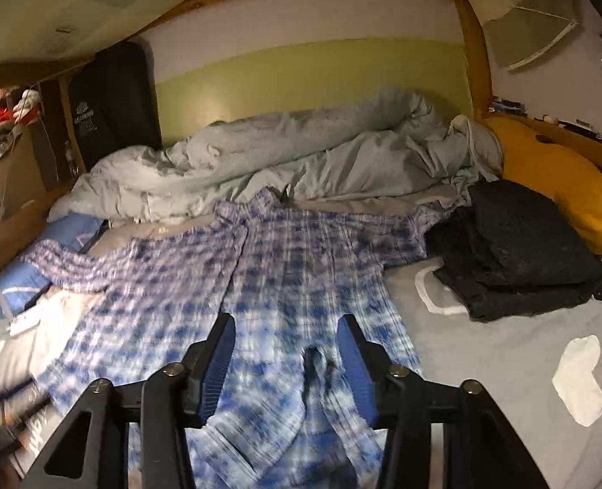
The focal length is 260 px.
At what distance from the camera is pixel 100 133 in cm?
101.5

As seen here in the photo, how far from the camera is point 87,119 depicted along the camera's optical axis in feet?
3.136

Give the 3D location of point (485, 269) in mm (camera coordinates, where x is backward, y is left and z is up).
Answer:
(-320, -273, -34)

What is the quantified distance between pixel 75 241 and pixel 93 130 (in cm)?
74.5

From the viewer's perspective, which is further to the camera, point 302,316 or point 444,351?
point 302,316

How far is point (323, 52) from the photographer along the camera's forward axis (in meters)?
0.927

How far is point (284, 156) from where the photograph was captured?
79.9 cm

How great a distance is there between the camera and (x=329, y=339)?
1.095 ft

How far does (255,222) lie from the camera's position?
693mm

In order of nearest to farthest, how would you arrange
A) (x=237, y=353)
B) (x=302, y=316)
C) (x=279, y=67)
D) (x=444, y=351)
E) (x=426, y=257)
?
(x=444, y=351) < (x=237, y=353) < (x=302, y=316) < (x=426, y=257) < (x=279, y=67)

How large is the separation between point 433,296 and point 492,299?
4.02 inches

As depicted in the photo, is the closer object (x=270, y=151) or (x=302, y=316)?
(x=302, y=316)

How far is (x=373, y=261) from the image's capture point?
467mm

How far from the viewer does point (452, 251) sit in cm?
37.4

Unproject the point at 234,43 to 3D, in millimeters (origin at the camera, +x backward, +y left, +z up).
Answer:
(-908, 280, 910)

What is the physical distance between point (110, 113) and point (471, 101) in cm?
181.8

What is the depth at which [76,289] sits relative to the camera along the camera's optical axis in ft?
1.656

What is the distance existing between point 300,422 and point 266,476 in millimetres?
71

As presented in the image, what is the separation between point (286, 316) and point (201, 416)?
12.82 inches

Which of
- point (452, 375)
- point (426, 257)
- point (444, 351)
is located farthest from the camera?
point (426, 257)

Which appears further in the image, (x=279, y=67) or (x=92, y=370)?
(x=279, y=67)

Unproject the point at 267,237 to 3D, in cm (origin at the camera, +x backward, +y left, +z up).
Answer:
(-61.9, 7.8, 1.7)

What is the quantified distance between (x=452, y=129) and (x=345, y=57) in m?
0.547
